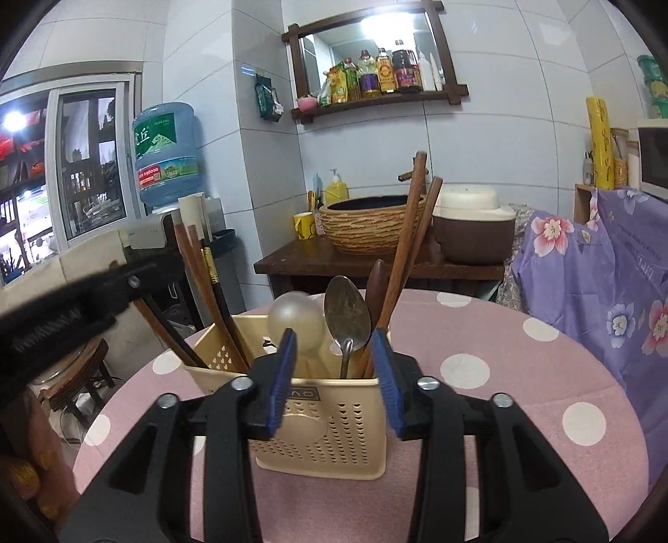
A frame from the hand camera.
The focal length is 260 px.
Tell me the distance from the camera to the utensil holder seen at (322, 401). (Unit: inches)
5.3 in
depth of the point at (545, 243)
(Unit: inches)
19.5 in
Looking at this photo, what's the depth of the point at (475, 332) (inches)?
14.1 in
